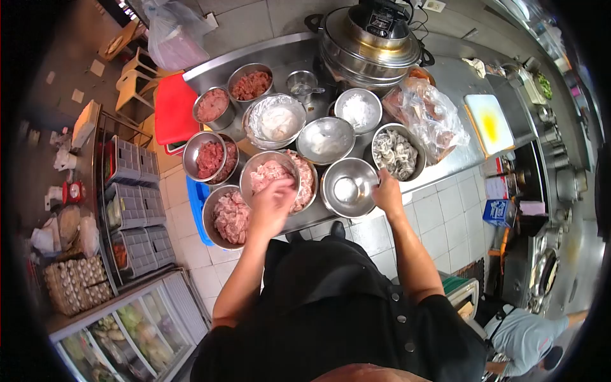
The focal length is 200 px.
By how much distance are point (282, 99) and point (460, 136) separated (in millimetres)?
588

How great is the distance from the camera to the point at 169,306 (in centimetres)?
103.8

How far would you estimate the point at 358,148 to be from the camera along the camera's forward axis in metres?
0.712

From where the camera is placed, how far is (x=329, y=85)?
657 mm

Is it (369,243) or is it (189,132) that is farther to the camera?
(369,243)

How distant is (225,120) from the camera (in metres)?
0.676

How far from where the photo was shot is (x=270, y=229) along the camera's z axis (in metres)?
0.351

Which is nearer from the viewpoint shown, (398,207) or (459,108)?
(398,207)

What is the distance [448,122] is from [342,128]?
353 mm

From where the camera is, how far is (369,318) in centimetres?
24.5

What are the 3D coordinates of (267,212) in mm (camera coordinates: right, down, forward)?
(-83, 35, 354)

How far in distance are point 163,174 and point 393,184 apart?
82.33 inches

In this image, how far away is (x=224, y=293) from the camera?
1.174 feet

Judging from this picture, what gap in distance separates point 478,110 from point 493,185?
142.5 centimetres

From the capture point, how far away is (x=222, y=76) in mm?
664

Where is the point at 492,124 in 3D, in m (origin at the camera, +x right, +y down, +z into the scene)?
(1.028, -0.393, 0.709)

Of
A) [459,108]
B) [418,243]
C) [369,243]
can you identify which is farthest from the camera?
[369,243]

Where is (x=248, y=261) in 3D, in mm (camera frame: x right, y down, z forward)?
(-127, 133, 353)

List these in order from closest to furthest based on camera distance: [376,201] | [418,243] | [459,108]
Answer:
[418,243] < [376,201] < [459,108]

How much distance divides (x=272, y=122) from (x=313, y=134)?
0.139m

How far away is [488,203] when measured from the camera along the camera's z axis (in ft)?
5.239

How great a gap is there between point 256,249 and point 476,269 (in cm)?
268.1

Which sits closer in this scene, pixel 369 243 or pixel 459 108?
pixel 459 108
